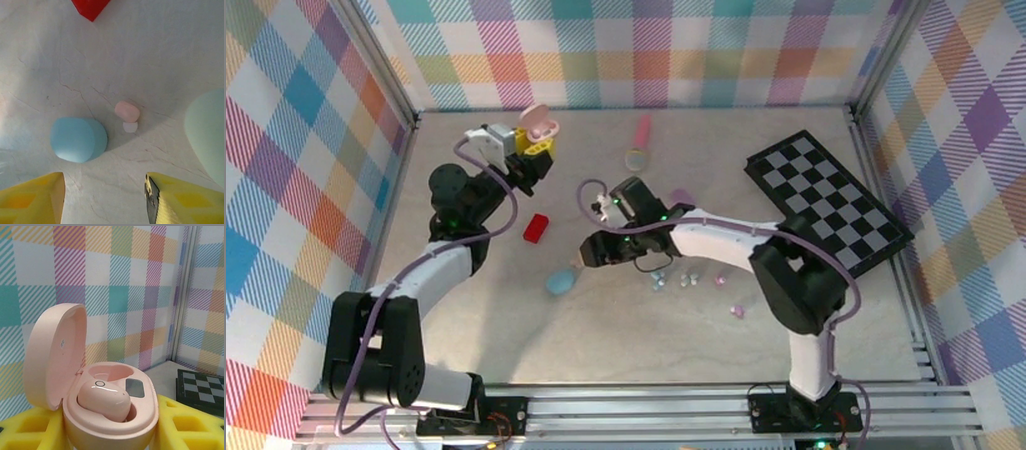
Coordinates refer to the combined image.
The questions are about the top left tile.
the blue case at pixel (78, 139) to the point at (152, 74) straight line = 3.3 inches
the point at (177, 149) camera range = 5.5 inches
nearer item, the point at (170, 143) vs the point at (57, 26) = the point at (170, 143)
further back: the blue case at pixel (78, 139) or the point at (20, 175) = the point at (20, 175)
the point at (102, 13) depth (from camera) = 7.1 inches
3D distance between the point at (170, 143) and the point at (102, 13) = 5.5 inches
